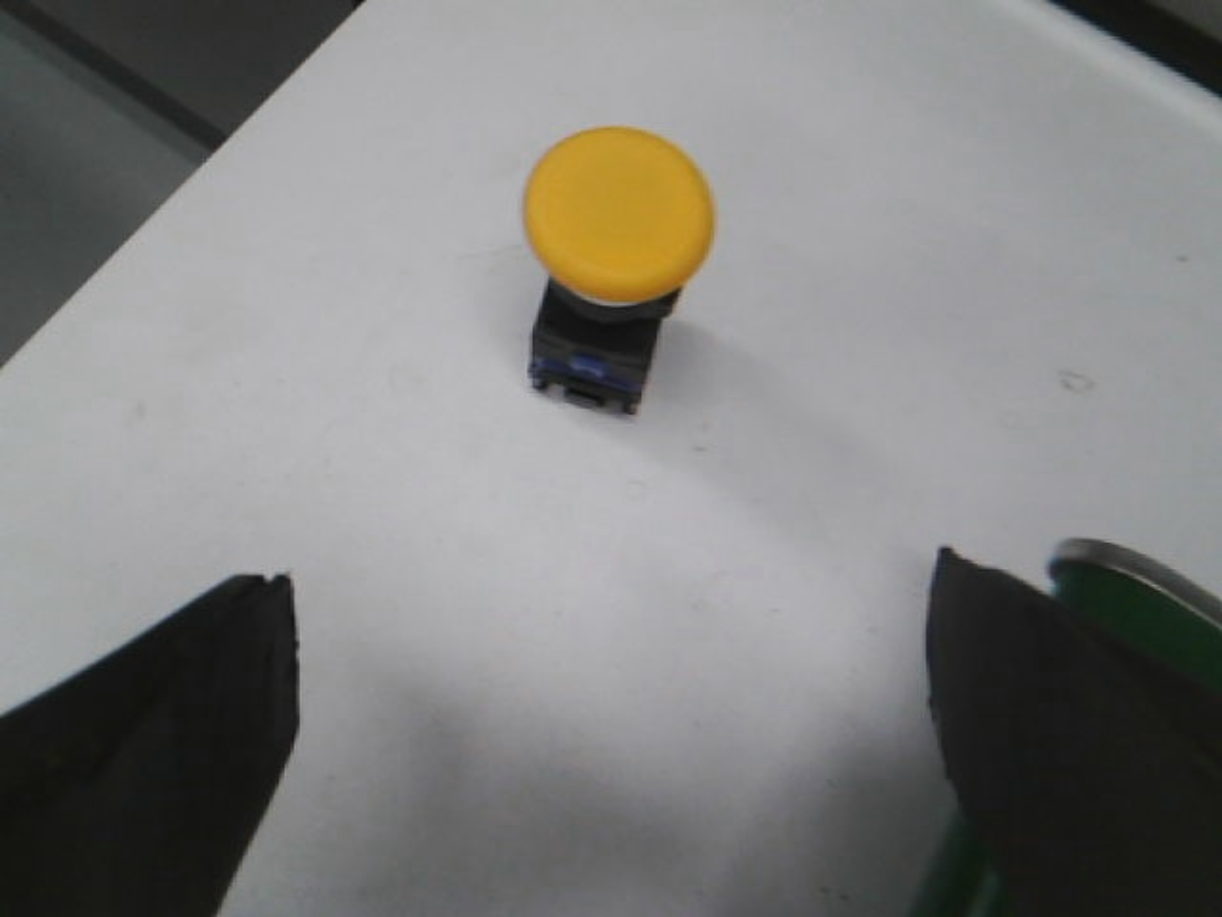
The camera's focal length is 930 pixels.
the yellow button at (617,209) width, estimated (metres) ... 0.04
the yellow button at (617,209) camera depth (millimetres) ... 185
